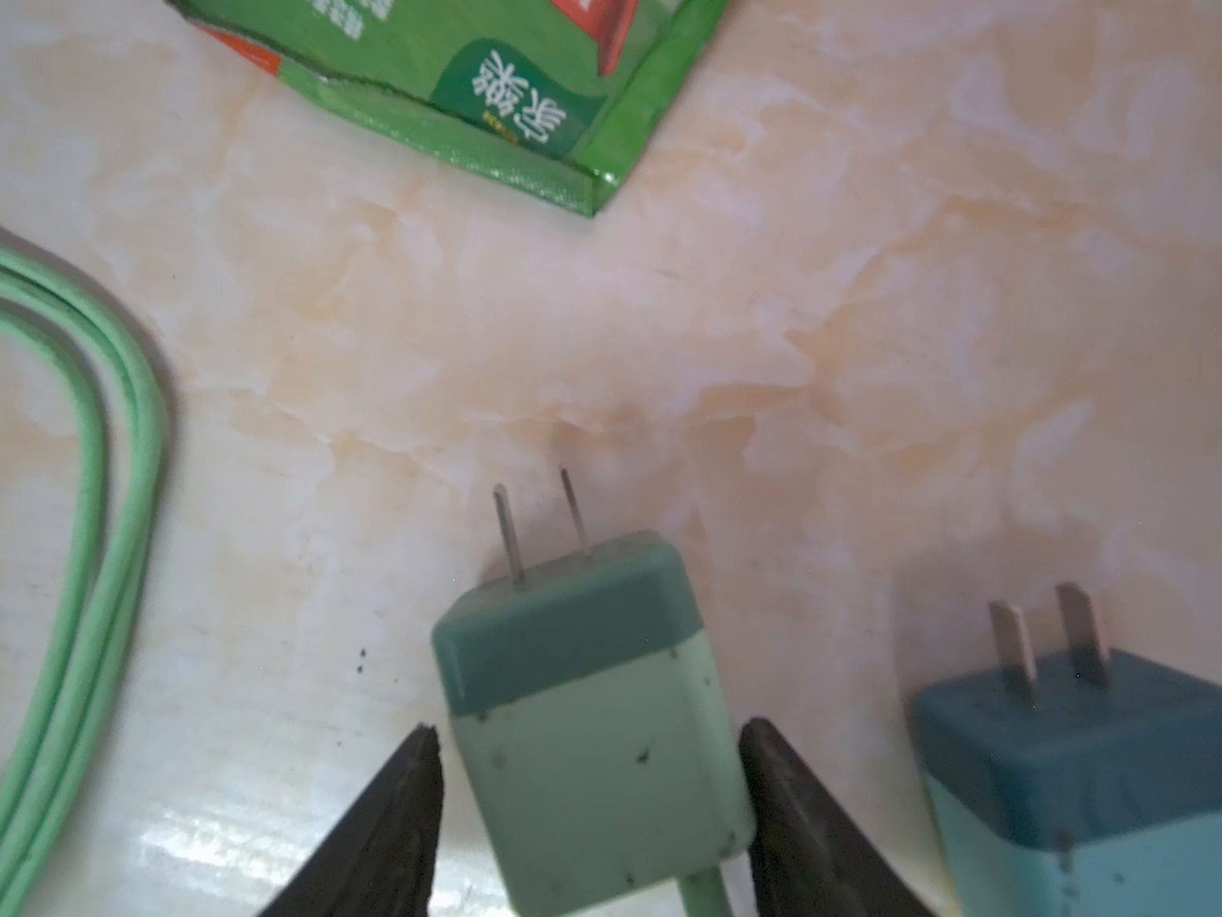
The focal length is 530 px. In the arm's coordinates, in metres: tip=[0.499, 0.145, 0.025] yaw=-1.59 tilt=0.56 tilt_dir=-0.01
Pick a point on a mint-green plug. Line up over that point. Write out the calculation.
Mint-green plug: pixel (592, 738)
Spot straight below the gripper: (582, 751)
Gap right in the picture ~ 0.001 m
Gap up in the picture ~ 0.009 m
Picture right, in the arm's axes = (cos(yaw), sin(yaw)) = (cos(-1.59), sin(-1.59)) = (-0.019, -1.000)
Picture up, in the arm's axes = (-sin(yaw), cos(yaw)) = (1.000, -0.019)
Move = gap right * picture right + gap up * picture up = 0.001 * (-0.019, -1.000) + 0.009 * (1.000, -0.019) = (0.009, -0.001) m
Goal = tip + move = (0.499, 0.145) + (0.009, -0.001) = (0.508, 0.144) m
Length of the move = sqrt(0.009**2 + (-0.001)**2) = 0.009 m
Lined up before the move (within 0.02 m)? 0.009 < 0.02, so yes
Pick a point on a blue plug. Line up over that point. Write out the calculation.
Blue plug: pixel (1096, 801)
Spot straight below the gripper: (582, 751)
Gap right in the picture ~ 0.076 m
Gap up in the picture ~ -0.001 m
Picture right, in the arm's axes = (cos(yaw), sin(yaw)) = (cos(-1.59), sin(-1.59)) = (-0.019, -1.000)
Picture up, in the arm's axes = (-sin(yaw), cos(yaw)) = (1.000, -0.019)
Move = gap right * picture right + gap up * picture up = 0.076 * (-0.019, -1.000) + (-0.001) * (1.000, -0.019) = (-0.002, -0.076) m
Goal = tip + move = (0.499, 0.145) + (-0.002, -0.076) = (0.497, 0.069) m
Length of the move = sqrt((-0.002)**2 + (-0.076)**2) = 0.076 m
Lined up before the move (within 0.02 m)? 0.076 >= 0.02, so no
